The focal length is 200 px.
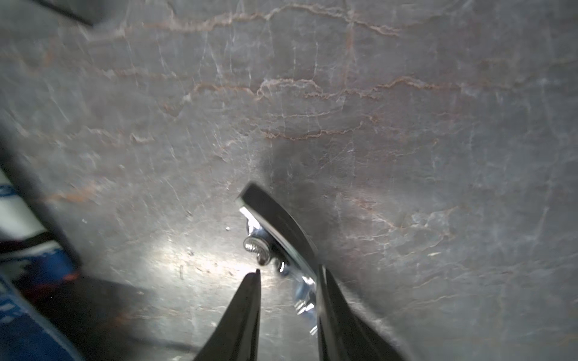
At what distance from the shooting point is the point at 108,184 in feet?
0.476

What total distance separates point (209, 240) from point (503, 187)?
0.206 metres

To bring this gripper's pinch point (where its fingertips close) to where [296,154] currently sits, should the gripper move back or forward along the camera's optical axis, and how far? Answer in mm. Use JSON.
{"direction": "forward", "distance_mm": 41}

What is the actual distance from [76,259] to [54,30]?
0.494ft

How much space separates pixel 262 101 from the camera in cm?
13.2

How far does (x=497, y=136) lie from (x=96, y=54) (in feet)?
0.869

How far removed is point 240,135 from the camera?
0.446 ft

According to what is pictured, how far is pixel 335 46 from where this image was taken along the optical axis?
125 mm

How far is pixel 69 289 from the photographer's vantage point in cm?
16.2

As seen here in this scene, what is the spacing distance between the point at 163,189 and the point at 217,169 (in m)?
0.042

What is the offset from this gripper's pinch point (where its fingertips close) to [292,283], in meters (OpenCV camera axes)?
(0.005, 0.024, 0.057)

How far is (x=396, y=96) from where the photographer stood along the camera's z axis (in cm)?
12.9

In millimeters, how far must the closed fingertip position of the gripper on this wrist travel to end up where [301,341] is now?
97

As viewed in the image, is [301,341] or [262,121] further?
[301,341]

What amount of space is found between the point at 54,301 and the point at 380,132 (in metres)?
0.280

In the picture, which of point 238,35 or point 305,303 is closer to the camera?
point 238,35

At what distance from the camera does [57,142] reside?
0.464 ft

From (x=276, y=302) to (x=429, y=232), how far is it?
0.398 ft

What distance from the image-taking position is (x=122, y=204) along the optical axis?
14.7 centimetres

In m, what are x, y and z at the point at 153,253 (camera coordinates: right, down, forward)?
(-0.100, 0.053, 0.153)

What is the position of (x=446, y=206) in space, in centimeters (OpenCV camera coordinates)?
(11.1, 1.8, 13.9)

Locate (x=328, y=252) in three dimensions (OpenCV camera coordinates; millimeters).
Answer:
(32, 51, 147)

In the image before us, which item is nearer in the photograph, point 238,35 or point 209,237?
point 238,35

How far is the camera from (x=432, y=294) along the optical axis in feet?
0.490

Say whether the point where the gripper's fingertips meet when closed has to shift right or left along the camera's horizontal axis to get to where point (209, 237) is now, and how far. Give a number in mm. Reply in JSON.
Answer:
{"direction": "left", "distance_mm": 56}
